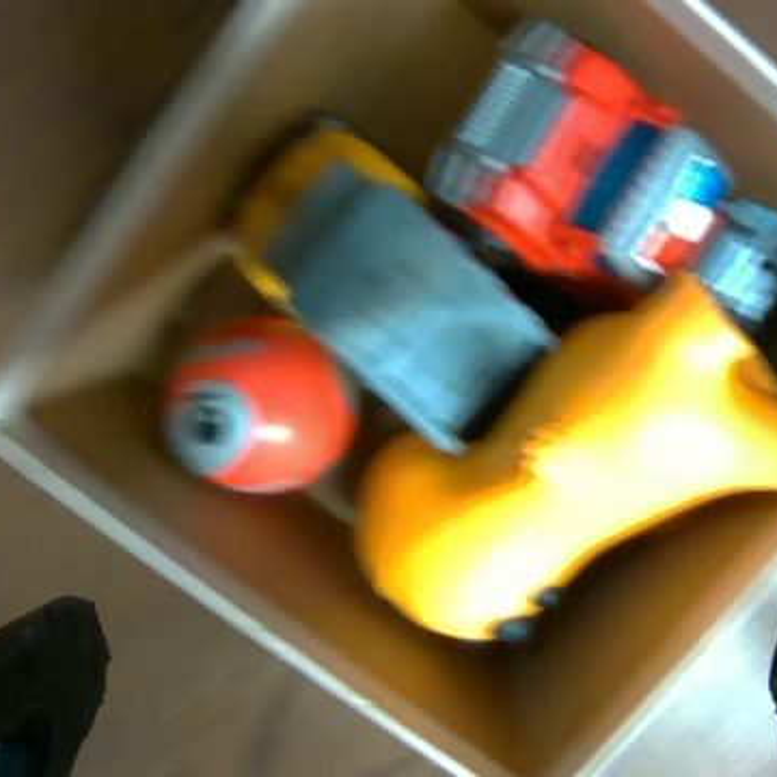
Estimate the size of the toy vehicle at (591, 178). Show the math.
True size: about 7.4 cm
Endpoints: (473, 104), (701, 248)
Size in pixels = sqrt((701 - 473)^2 + (248 - 104)^2) = 270 px
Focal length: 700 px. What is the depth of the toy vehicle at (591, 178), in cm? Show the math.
Distance from the camera = focal length * true size / size in pixels = 700 * 7.4 / 270 = 19.2 cm
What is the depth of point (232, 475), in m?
0.214
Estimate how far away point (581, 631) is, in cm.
23.2
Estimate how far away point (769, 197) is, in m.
0.205
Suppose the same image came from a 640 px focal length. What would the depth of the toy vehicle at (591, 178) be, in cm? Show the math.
Distance from the camera = focal length * true size / size in pixels = 640 * 7.4 / 270 = 17.5 cm
